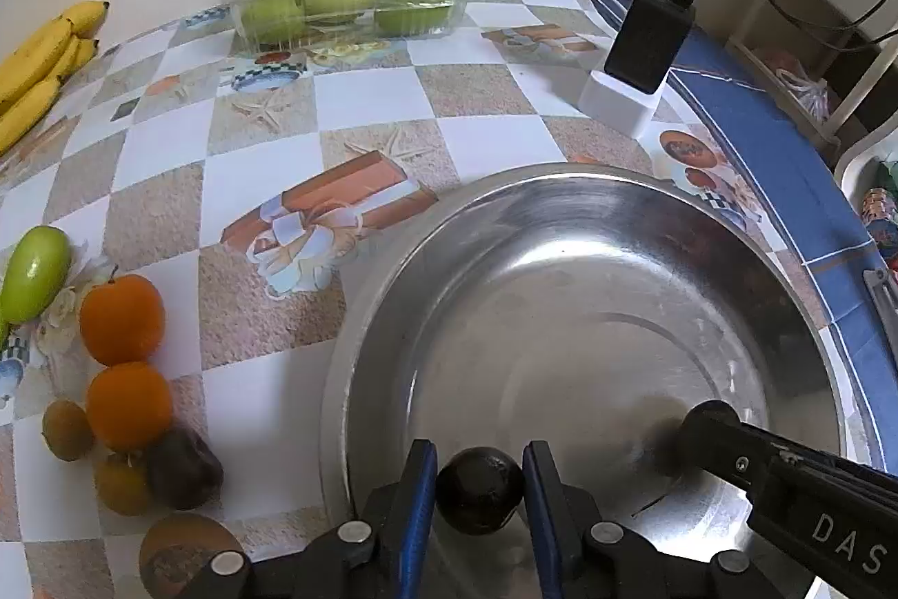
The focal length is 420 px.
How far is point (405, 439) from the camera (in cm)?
14.2
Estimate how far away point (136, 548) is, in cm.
11.1
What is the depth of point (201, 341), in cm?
14.8
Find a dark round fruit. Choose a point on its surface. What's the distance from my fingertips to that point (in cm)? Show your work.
Where the fingertips would meet: pixel (473, 450), depth: about 13.1 cm
Dark round fruit: pixel (479, 493), depth: about 11.1 cm
Forward = object depth - fingertip depth = 11.1 - 13.1 = -2.0 cm
Right of the fingertips: about 0.2 cm
Down from the fingertips: about 0.7 cm
Distance = sqrt(forward^2 + right^2 + down^2) = sqrt((-2.0)^2 + 0.2^2 + 0.7^2) = 2.1 cm
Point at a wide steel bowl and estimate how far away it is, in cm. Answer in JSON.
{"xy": [605, 214], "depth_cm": 18.4}
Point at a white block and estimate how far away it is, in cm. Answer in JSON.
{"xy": [621, 102], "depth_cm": 22.3}
